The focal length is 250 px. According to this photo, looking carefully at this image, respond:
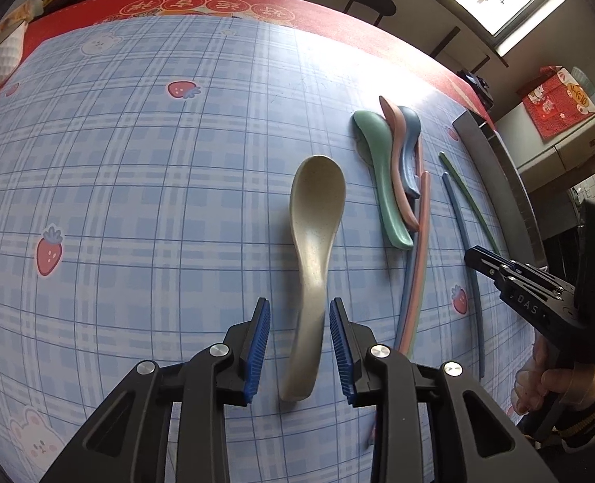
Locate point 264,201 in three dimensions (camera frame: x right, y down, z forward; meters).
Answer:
(-0.020, -0.025, 0.151)

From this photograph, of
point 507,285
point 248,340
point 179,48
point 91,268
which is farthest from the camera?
point 179,48

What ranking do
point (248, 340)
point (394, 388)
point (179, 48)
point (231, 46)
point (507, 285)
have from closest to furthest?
1. point (394, 388)
2. point (248, 340)
3. point (507, 285)
4. point (179, 48)
5. point (231, 46)

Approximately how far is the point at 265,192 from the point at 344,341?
104mm

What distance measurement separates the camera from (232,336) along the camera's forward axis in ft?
0.28

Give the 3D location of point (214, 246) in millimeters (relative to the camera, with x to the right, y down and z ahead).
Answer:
(-46, 3, 132)

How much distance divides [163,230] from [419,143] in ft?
0.82

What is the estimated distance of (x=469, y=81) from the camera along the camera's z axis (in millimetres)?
826

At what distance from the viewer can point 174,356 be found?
107 mm

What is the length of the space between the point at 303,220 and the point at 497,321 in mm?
256

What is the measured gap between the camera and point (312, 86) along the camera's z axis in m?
0.21

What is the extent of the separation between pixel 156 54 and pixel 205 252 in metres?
0.21

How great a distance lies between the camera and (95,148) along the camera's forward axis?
0.394ft

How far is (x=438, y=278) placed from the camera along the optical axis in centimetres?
18.4

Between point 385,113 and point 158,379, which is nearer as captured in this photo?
point 158,379

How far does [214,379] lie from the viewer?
0.06m

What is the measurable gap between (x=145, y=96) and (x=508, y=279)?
316mm

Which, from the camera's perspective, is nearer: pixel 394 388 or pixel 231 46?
pixel 394 388

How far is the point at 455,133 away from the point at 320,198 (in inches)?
12.19

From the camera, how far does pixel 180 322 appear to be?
114 mm

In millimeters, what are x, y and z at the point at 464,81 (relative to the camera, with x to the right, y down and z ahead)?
(483, -461, 480)

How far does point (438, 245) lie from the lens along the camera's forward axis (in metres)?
0.20

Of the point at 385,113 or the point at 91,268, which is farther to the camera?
the point at 385,113
